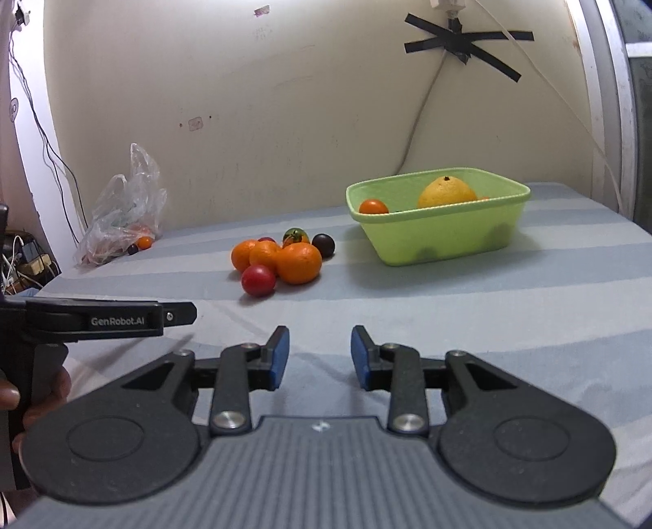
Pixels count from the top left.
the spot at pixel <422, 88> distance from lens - 41.0 cm.
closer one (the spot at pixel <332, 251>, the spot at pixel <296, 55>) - The spot at pixel <332, 251>.
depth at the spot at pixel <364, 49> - 40.1 cm.
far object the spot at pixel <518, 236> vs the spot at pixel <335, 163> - The spot at pixel <335, 163>.
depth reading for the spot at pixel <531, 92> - 35.2 cm.
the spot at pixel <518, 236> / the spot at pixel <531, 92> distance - 31.4 cm.
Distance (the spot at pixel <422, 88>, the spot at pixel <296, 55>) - 21.8 cm.
